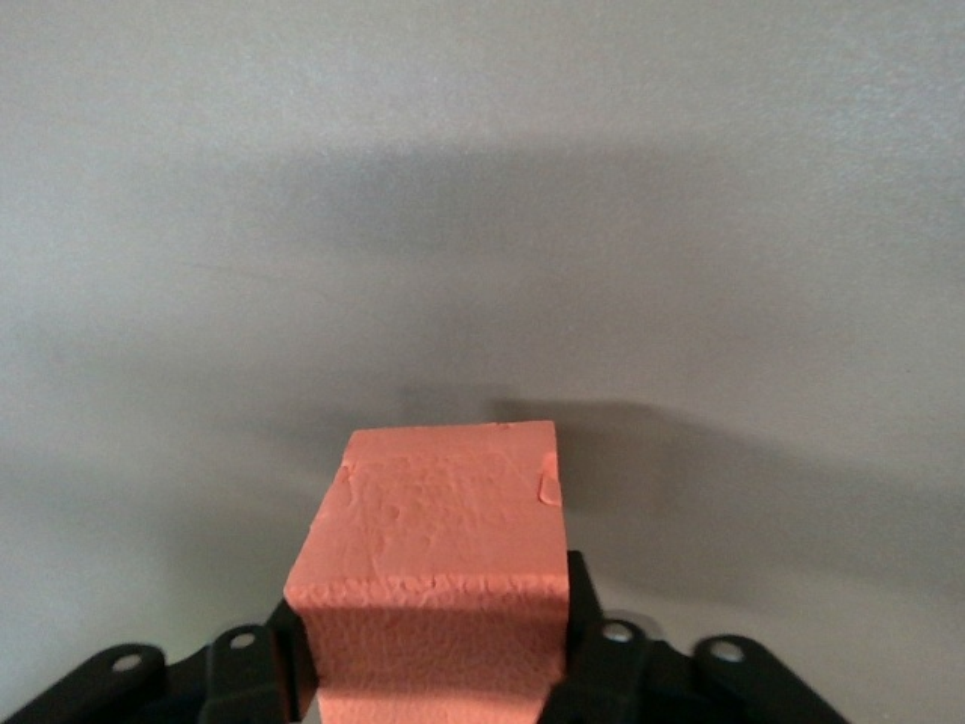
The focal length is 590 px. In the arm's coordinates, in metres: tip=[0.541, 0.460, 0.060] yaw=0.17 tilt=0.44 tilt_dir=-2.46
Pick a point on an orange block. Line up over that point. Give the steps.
Orange block: at (439, 545)
Going straight down, the gripper lands at: (447, 576)
Gap right in the picture ≈ 0.011 m
Gap up in the picture ≈ 0.031 m
Picture right, in the arm's axes = (cos(yaw), sin(yaw)) = (cos(0.17), sin(0.17)) = (0.986, 0.169)
Picture up, in the arm's axes = (-sin(yaw), cos(yaw)) = (-0.169, 0.986)
Move = gap right × picture right + gap up × picture up = 0.011 × (0.986, 0.169) + 0.031 × (-0.169, 0.986) = (0.006, 0.032) m
Target = tip + move = (0.541, 0.460) + (0.006, 0.032) = (0.547, 0.492) m
Length of the move = √(0.006² + 0.032²) = 0.033 m
Lined up before the move (within 0.02 m)? 0.033 ≥ 0.02, so no
